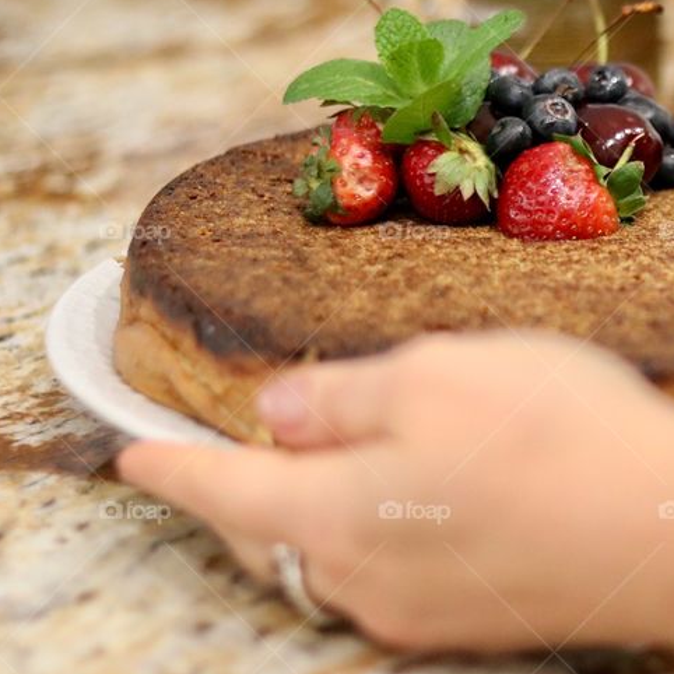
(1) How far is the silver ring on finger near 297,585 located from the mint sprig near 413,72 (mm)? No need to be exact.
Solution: 152 mm
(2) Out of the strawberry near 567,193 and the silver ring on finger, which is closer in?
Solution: the silver ring on finger
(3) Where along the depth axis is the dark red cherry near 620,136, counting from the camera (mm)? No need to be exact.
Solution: 608 mm
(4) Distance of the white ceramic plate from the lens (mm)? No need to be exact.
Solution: 530 mm
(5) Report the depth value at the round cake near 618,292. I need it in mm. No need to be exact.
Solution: 552 mm
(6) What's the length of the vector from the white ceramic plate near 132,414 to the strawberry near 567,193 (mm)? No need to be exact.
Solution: 126 mm
